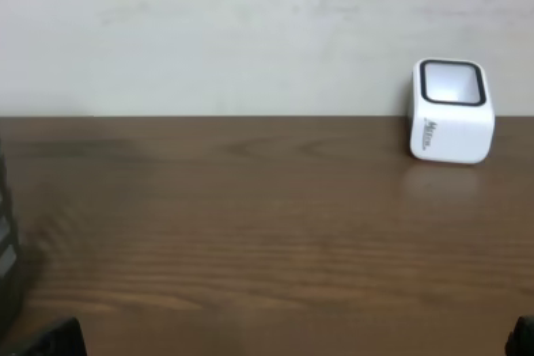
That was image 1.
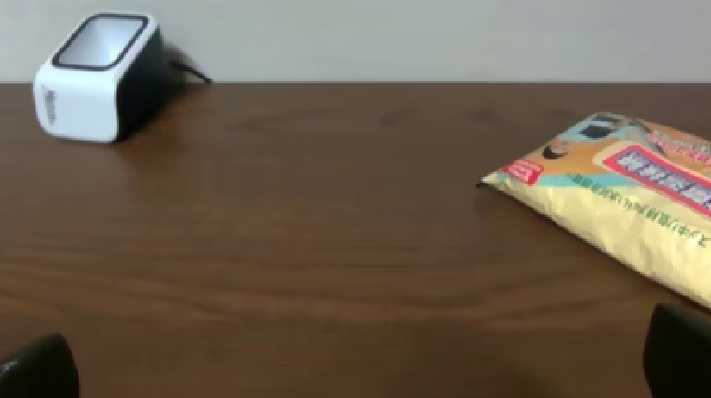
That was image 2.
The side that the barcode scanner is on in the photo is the left.
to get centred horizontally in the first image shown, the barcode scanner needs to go left.
